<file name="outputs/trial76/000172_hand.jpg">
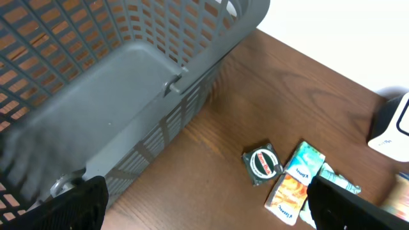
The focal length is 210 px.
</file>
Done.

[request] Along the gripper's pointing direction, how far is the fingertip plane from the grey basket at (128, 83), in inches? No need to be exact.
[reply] 14 inches
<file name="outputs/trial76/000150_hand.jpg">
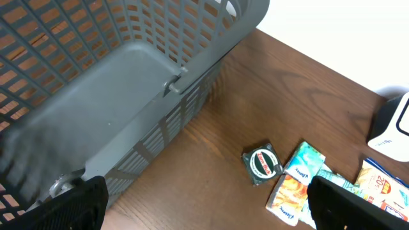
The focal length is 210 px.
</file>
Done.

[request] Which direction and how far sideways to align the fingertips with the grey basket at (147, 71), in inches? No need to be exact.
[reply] left: 5 inches
